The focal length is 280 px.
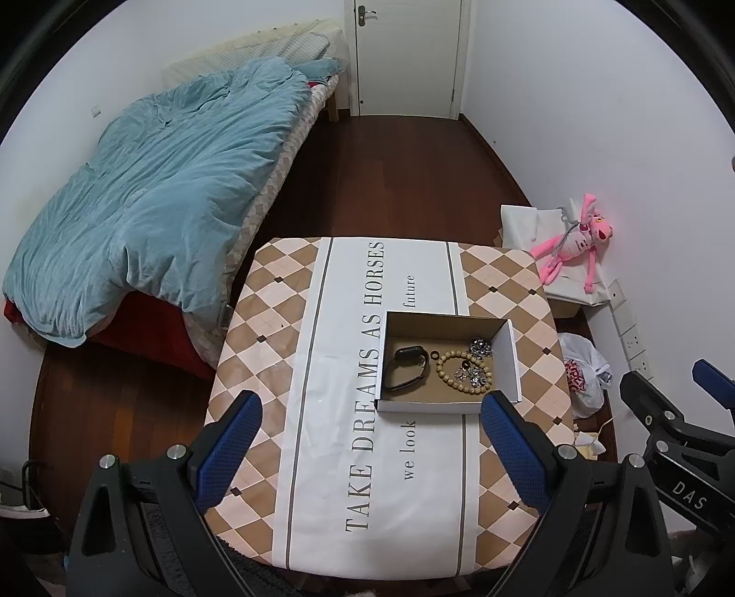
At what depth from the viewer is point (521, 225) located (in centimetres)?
92.2

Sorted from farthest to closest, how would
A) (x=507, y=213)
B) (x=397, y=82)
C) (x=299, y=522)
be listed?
(x=397, y=82) > (x=507, y=213) > (x=299, y=522)

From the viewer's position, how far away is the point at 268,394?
379 mm

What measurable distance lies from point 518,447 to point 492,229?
4.307ft

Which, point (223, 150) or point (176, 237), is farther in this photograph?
point (223, 150)

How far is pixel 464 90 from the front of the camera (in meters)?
1.72

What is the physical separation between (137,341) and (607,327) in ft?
4.78

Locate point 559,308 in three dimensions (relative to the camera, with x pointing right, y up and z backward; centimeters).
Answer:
(65.6, 1.3, -81.6)

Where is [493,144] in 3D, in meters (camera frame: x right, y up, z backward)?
(0.822, 1.122, -1.510)

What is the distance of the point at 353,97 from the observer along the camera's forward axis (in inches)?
72.15

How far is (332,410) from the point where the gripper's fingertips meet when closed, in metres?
0.26

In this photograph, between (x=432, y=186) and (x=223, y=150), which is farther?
(x=432, y=186)

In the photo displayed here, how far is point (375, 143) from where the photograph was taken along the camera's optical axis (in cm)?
166.4

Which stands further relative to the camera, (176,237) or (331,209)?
(331,209)

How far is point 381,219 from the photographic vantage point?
1223 millimetres

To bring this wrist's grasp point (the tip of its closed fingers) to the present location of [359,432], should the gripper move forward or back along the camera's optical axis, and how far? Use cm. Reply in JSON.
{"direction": "forward", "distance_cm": 22.2}

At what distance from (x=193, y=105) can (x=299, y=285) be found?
165.8 centimetres

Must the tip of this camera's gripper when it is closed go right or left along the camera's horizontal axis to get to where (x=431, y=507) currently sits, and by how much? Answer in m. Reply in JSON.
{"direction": "right", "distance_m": 0.079}

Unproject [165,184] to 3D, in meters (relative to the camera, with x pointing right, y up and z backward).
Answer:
(-0.417, 0.260, -0.416)

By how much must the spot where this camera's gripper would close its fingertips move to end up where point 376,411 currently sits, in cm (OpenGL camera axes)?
(1.0, -10.1, -23.8)

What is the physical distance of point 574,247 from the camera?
759mm

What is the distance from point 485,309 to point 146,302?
0.65 metres

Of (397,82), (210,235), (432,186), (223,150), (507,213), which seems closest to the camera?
(210,235)

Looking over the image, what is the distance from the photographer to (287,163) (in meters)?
0.79

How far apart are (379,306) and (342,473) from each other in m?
0.26

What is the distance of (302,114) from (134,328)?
105.1cm

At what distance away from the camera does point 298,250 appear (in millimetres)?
526
